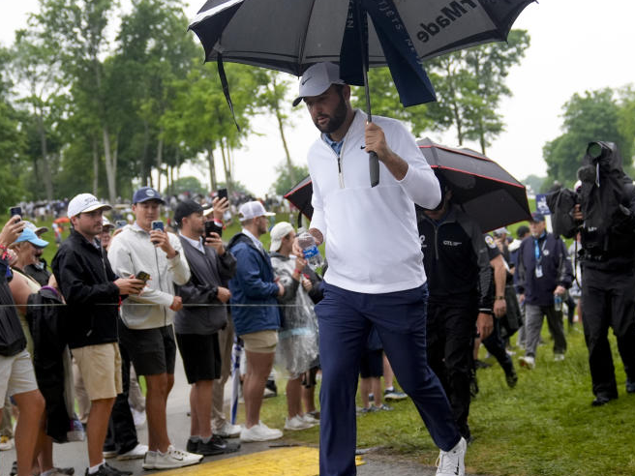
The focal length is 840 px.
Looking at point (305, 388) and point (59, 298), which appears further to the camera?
point (305, 388)

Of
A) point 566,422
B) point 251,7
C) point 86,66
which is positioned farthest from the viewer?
point 86,66

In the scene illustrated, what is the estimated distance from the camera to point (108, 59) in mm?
65387

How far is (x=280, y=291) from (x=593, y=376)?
3.28m

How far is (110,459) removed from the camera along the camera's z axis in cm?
832

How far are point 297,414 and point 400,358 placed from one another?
456 centimetres

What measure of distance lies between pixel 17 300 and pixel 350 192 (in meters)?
3.67

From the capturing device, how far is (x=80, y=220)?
6.90 metres

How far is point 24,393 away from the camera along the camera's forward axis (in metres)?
6.29

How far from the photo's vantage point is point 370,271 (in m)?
4.49

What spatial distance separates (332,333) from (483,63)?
69.9 meters

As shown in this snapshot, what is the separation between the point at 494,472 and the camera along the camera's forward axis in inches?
207

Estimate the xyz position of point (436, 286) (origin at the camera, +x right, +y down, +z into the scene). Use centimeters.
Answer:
(96, 40, 677)

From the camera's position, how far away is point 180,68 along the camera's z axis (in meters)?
71.1

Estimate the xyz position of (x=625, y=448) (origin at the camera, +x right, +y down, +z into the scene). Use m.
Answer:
(2.03, 1.39, 5.37)

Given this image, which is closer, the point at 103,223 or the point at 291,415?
the point at 103,223

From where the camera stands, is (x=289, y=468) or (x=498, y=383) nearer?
(x=289, y=468)

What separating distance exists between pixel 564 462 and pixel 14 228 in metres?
4.04

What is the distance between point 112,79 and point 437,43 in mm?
62508

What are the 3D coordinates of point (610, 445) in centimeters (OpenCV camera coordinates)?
(198, 141, 554)

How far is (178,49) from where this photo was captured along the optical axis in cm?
6997

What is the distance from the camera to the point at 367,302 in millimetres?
4505

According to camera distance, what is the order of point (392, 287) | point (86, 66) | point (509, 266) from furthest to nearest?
point (86, 66)
point (509, 266)
point (392, 287)
